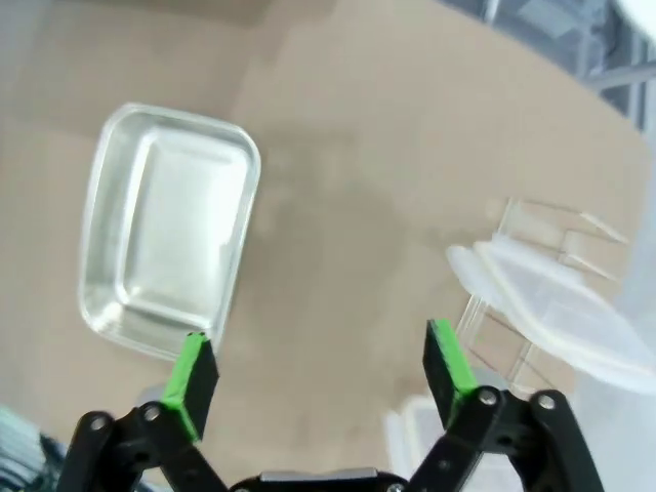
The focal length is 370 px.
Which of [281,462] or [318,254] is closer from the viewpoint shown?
[318,254]

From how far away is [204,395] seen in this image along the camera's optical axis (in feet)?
0.388

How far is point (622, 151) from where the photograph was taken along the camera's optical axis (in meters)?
0.335

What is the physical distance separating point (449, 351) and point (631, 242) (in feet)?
1.370

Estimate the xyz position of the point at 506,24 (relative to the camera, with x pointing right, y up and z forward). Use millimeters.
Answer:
(685, 880, 1128)

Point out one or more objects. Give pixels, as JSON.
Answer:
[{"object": "lids", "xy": [554, 297]}]

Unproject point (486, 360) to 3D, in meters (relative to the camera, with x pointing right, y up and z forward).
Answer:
(0.167, -0.113, 0.360)

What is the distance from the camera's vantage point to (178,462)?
2.95 inches

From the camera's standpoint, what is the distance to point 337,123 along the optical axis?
12.16 inches

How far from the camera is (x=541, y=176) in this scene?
332 millimetres

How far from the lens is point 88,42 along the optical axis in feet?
0.889

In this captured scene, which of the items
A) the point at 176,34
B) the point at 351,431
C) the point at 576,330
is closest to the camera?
the point at 576,330

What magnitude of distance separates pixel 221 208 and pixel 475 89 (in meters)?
0.258

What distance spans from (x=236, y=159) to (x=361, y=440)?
308 mm

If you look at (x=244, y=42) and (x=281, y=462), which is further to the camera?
(x=281, y=462)

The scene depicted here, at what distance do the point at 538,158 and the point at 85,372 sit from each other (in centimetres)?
52.3

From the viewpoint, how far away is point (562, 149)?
329 mm

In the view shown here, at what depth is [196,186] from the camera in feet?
1.006
